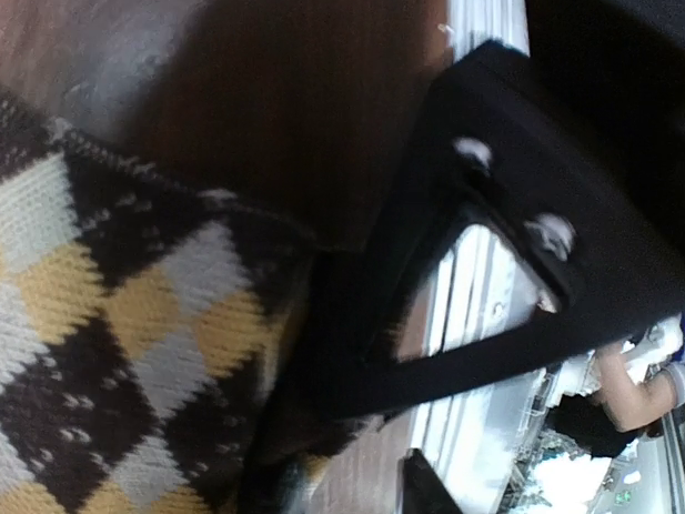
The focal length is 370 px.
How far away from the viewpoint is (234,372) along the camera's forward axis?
6.7cm

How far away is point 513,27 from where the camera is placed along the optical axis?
198 millimetres

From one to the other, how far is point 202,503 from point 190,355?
0.112 feet

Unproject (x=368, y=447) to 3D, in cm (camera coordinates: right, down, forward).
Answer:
(1.0, 7.4, 13.2)

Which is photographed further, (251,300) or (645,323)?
(251,300)

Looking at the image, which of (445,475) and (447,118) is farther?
(445,475)

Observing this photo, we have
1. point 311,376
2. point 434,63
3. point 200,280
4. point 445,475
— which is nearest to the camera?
point 200,280

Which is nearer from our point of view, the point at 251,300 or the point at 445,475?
the point at 251,300

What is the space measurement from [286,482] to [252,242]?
0.177ft

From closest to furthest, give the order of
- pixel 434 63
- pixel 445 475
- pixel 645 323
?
pixel 645 323
pixel 434 63
pixel 445 475

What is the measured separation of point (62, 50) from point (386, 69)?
88 mm

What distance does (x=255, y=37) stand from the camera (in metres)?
0.067

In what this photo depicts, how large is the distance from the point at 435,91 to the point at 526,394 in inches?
21.39

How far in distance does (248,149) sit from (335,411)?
5.8 centimetres

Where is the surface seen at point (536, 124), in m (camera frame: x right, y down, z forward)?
(0.031, -0.022, 0.053)

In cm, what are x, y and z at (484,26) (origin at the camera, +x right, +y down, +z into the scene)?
(7.4, -12.2, 16.2)

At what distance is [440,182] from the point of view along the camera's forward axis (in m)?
0.070

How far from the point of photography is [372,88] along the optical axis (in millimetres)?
100

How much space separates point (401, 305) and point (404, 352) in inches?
2.71

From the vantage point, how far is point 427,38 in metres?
0.119

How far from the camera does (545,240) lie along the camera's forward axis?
0.054 m

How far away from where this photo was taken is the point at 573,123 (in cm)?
5.0

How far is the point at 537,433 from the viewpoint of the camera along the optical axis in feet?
2.073
